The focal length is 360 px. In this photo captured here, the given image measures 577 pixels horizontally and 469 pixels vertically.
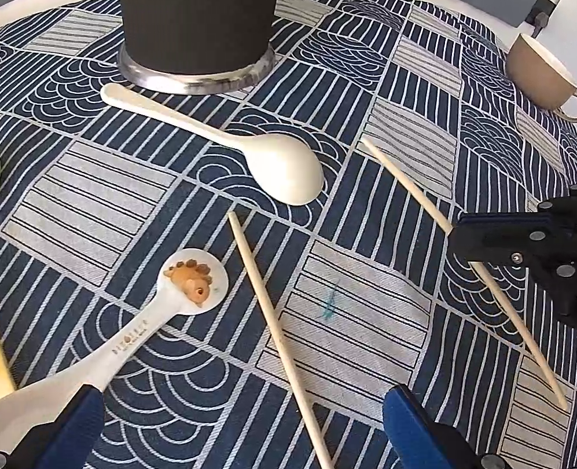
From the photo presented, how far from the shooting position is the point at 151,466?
0.113 m

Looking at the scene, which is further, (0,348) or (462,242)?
(462,242)

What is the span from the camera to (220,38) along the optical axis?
195 millimetres

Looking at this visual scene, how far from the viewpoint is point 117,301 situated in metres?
0.143

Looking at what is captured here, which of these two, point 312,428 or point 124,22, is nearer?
point 312,428

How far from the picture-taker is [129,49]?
208mm

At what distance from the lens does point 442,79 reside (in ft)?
1.016

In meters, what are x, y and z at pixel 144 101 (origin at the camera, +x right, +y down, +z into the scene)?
(-0.087, -0.087, 0.202)

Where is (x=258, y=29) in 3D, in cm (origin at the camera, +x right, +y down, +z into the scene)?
(-1.5, -13.8, 20.9)

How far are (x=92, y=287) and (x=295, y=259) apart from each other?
97 millimetres

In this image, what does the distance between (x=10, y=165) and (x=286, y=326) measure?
185mm

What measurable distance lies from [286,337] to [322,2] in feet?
1.210

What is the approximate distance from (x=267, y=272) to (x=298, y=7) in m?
0.294

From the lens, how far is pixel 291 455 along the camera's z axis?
128 mm

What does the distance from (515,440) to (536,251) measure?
122mm

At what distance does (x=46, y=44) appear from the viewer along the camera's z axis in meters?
0.231

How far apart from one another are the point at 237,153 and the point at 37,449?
0.569ft

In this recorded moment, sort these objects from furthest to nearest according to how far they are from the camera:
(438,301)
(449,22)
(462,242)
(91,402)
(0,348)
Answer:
(449,22) > (438,301) > (462,242) > (0,348) > (91,402)

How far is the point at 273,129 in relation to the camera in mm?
215

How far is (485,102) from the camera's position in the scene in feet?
1.025

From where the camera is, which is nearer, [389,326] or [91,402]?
[91,402]

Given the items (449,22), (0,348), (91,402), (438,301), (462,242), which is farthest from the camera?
(449,22)

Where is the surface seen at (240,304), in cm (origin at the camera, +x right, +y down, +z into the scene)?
(-2.1, 3.1, 15.6)
